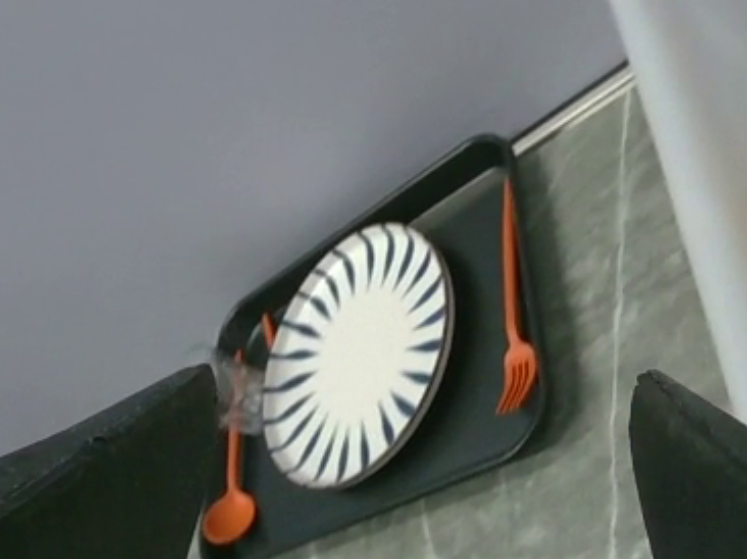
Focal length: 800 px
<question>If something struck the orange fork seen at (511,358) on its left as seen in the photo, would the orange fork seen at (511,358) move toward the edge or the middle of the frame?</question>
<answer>The edge</answer>
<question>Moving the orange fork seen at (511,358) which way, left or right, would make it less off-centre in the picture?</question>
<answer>Left</answer>
